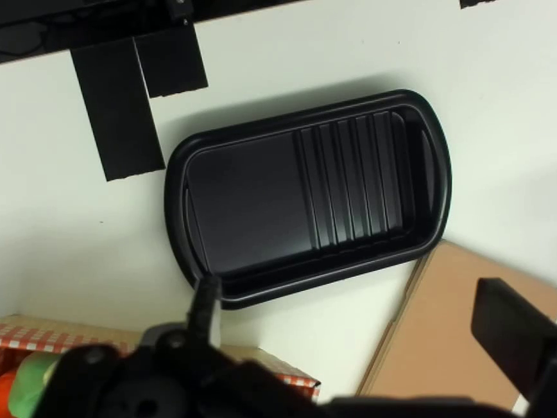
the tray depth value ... 0.427 meters
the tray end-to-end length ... 0.254 meters
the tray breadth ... 0.151 meters
